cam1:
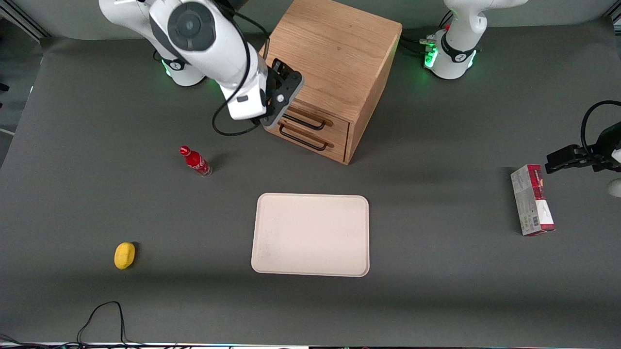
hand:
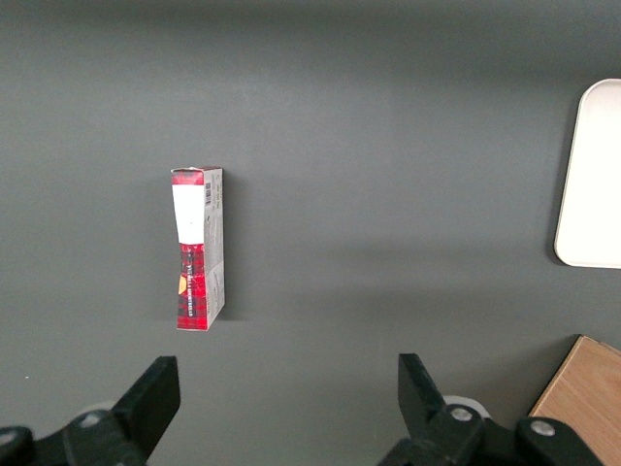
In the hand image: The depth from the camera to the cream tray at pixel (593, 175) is 21 inches.
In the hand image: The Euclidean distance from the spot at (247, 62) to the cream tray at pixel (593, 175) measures 20 inches.
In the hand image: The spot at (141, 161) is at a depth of 20 inches.
